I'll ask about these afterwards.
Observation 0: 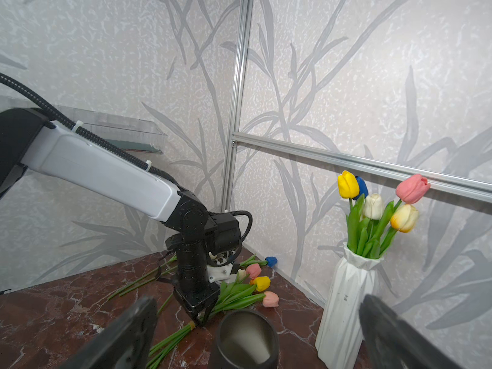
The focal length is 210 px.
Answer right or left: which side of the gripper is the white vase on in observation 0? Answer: right
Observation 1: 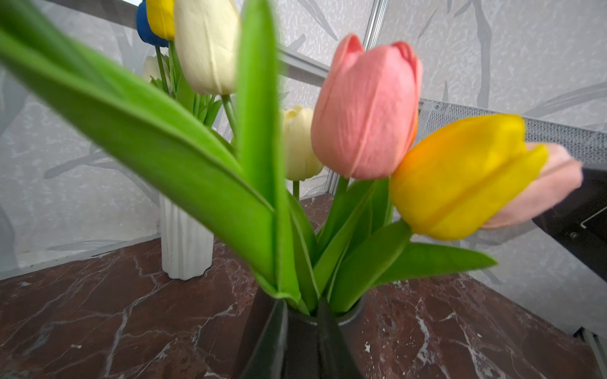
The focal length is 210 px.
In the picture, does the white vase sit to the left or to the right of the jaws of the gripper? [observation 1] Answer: left
